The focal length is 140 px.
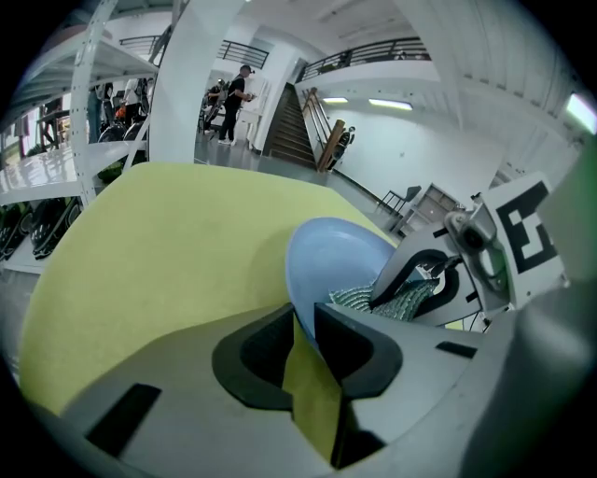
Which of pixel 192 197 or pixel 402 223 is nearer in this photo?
pixel 192 197

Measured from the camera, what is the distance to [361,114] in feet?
10.578

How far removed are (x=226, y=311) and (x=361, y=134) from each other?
188.89 inches

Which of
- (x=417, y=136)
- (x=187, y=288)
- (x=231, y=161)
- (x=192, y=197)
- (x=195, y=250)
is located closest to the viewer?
(x=187, y=288)

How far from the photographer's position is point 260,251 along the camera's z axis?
0.583ft

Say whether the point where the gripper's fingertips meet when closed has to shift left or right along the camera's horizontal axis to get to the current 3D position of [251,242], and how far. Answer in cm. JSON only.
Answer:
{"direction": "left", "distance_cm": 7.6}

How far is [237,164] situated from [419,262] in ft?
6.630

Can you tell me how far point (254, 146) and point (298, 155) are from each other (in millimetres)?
995

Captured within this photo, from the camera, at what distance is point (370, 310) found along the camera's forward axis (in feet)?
0.431

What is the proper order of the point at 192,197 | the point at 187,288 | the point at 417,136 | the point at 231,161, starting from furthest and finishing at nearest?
the point at 417,136 → the point at 231,161 → the point at 192,197 → the point at 187,288

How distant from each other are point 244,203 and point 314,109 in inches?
189.05

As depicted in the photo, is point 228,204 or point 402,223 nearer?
point 228,204

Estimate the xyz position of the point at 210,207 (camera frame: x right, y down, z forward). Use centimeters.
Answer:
(-14.4, -4.5, 19.7)

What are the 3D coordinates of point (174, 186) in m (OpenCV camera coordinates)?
(-0.228, -0.091, 0.195)

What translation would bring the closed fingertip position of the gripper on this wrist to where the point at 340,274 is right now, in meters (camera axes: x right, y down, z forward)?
(0.048, 0.000, 0.085)

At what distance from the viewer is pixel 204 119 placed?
2.625 m

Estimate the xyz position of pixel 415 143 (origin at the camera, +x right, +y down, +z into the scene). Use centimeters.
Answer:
(256.4, -210.8, 230.7)

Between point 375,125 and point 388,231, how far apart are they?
9.806 feet

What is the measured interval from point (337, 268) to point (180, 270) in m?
0.191

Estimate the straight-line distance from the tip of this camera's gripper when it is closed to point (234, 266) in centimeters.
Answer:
9.3

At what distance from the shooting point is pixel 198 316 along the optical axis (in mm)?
93

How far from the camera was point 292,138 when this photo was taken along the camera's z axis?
2.990 metres

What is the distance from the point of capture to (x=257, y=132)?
7.681ft

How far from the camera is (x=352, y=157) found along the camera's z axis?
3.761 meters

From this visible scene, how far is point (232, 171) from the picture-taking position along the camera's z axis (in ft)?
1.040

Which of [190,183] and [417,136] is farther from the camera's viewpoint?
[417,136]
